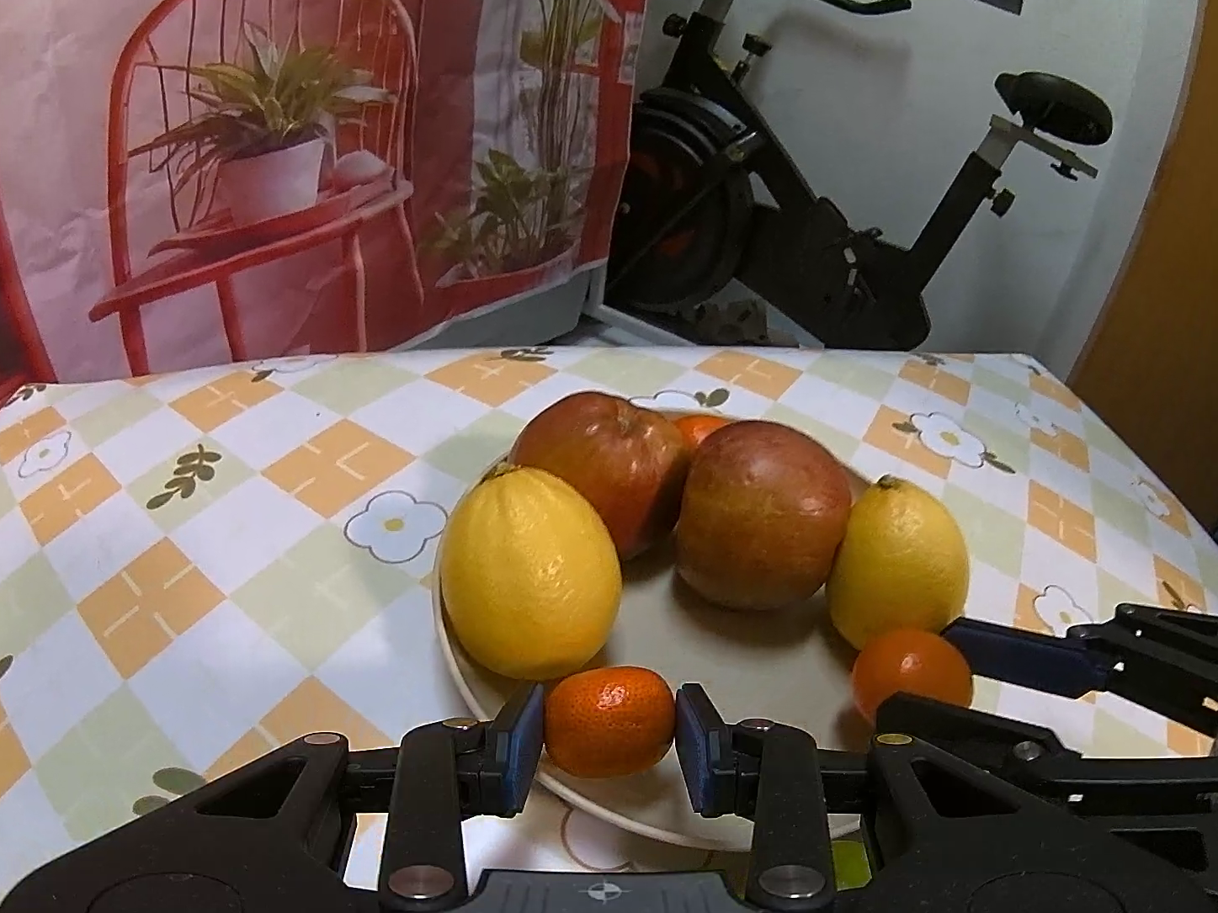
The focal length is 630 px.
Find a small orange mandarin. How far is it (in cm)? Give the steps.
Position in the image: (611, 717)
Opposite edges: (609, 667), (609, 776)
Size in pixels = 776 - 667 = 109 px
Physical size: about 2.6 cm
Depth = focal length * physical size / size in pixels = 630 * 2.6 / 109 = 15.0 cm
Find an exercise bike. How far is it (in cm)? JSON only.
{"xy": [691, 227], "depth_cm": 116.6}
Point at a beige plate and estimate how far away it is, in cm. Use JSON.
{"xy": [779, 664], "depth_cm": 22.4}
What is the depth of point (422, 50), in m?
0.604
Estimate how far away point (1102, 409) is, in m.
0.649
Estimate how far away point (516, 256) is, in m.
1.003
